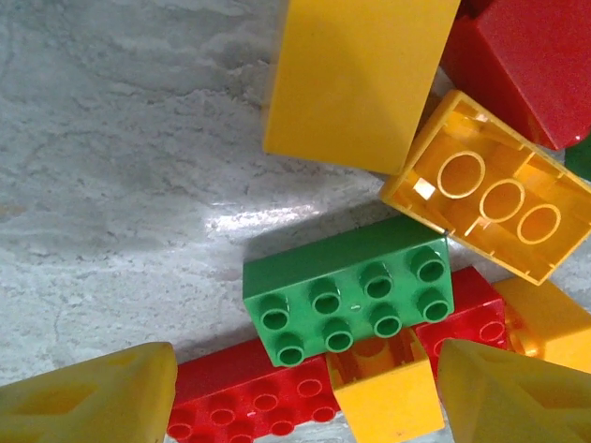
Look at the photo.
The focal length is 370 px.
What is the distance between the camera and the point at (217,276) (cm)? Leave out the unit.
Answer: 12.7
Estimate how far from the lens the green brick near (347,298) is. [cm] Leave out the unit.
Answer: 11.3
How far does the camera sit from the small orange brick near (385,396) (cm)? Leave out the unit.
Answer: 11.8
which is nearer, the point at (197,283) or the point at (544,362)
Answer: point at (544,362)
Camera distance of the point at (498,112) (cm)? Leave out the unit.
Answer: 9.4
What's the camera depth reading for the red brick near (249,401) (cm)? Leave out the unit.
Answer: 12.9
